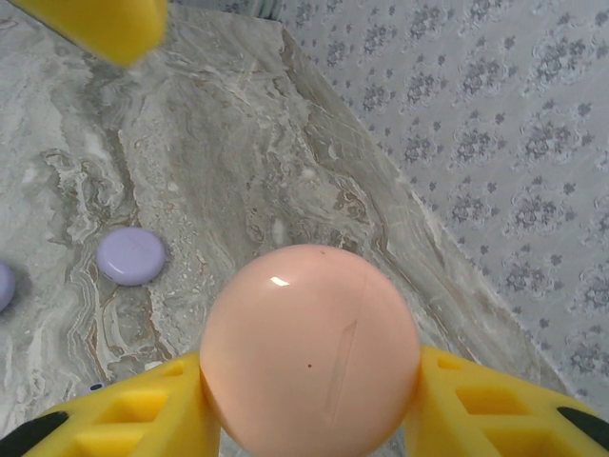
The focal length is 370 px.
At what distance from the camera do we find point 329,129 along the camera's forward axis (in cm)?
55.3

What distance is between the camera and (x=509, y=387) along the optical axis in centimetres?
7.0

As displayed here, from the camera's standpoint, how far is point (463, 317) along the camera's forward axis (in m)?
0.436

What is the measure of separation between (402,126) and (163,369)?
55.6 centimetres

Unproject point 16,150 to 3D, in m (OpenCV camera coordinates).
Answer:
(-0.249, -0.067, 0.317)

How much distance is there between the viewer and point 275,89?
0.556 meters

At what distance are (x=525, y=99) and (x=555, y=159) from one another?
7.9cm

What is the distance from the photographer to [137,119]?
0.399m

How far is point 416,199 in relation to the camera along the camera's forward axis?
541mm

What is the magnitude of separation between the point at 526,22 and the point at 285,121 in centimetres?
31.0

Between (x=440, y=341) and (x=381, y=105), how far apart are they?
375 mm

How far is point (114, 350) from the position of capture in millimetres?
260

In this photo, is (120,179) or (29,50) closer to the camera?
(120,179)

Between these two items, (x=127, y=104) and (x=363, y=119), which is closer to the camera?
(x=127, y=104)

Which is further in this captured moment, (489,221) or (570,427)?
(489,221)

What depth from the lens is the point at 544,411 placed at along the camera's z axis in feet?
0.201

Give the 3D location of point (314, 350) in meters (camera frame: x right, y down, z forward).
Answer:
(0.002, 0.025, 0.075)
